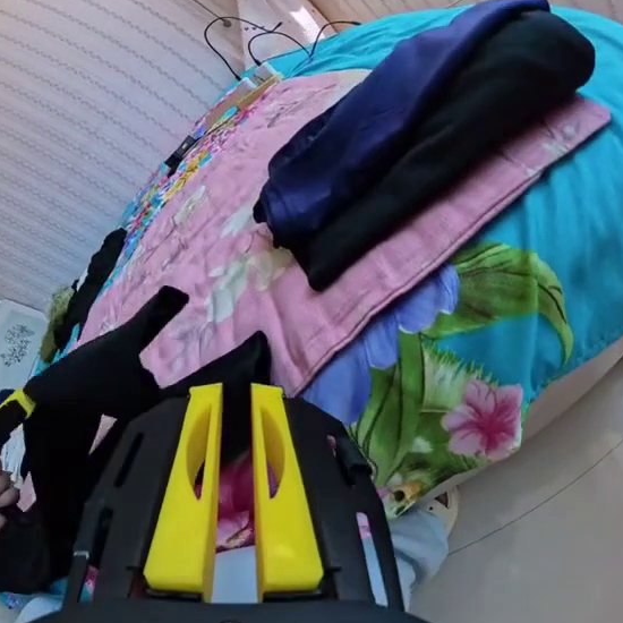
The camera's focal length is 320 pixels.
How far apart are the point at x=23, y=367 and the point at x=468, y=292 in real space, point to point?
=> about 240.8 centimetres
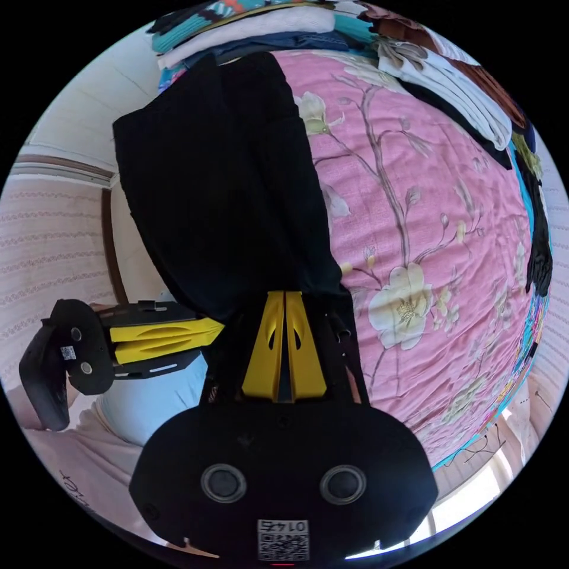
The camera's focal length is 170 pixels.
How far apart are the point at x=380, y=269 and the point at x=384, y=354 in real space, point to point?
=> about 11.3 centimetres
